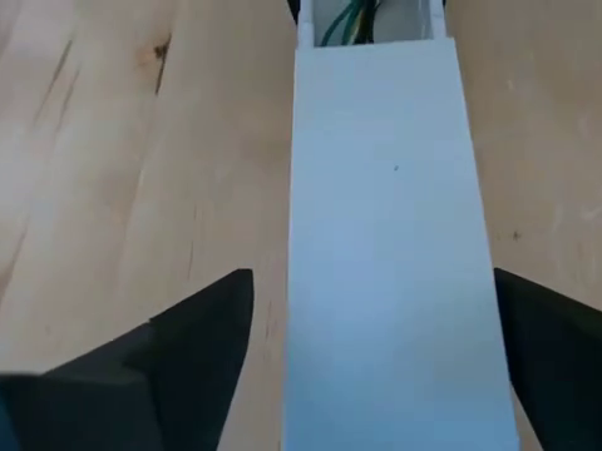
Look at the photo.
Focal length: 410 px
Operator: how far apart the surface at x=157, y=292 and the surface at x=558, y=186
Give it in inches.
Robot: Around 6.4in, point to point.
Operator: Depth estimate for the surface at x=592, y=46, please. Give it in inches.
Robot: Its depth is about 7.0in.
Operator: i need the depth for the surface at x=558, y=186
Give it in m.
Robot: Around 0.154m.
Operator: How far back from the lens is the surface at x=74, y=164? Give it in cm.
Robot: Roughly 18.8cm from the viewpoint.
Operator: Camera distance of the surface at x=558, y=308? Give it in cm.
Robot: 7.7cm from the camera.
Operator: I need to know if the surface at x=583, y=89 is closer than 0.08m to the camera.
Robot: no
